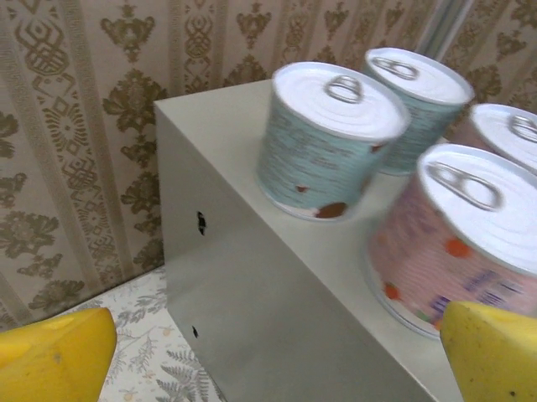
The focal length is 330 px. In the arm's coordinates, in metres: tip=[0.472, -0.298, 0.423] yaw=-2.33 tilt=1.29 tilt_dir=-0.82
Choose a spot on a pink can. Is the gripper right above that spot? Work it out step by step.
Pink can: at (456, 239)
Spot straight below the gripper: (252, 384)
Error right in the image ~ 0.067 m
Error up in the image ~ 0.034 m
Image right, in the arm's axes = (cos(yaw), sin(yaw)) = (cos(-2.33), sin(-2.33)) = (-0.688, -0.725)
Image up, in the arm's axes = (-sin(yaw), cos(yaw)) = (0.725, -0.688)
Move = error right * image right + error up * image up = 0.067 * (-0.688, -0.725) + 0.034 * (0.725, -0.688) = (-0.021, -0.072) m
Target = tip + move = (0.472, -0.298) + (-0.021, -0.072) = (0.451, -0.370) m
Length of the move = sqrt((-0.021)**2 + (-0.072)**2) = 0.075 m
Lined up (within 0.02 m)? 0.075 >= 0.02, so no
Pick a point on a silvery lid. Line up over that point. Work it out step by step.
Silvery lid: at (338, 100)
Spot straight below the gripper: (252, 384)
Error right in the image ~ 0.032 m
Error up in the image ~ 0.117 m
Image right, in the arm's axes = (cos(yaw), sin(yaw)) = (cos(-2.33), sin(-2.33)) = (-0.688, -0.725)
Image up, in the arm's axes = (-sin(yaw), cos(yaw)) = (0.725, -0.688)
Move = error right * image right + error up * image up = 0.032 * (-0.688, -0.725) + 0.117 * (0.725, -0.688) = (0.063, -0.104) m
Target = tip + move = (0.472, -0.298) + (0.063, -0.104) = (0.535, -0.402) m
Length of the move = sqrt(0.063**2 + (-0.104)**2) = 0.122 m
Lined up already (within 0.02 m)? 0.122 >= 0.02, so no
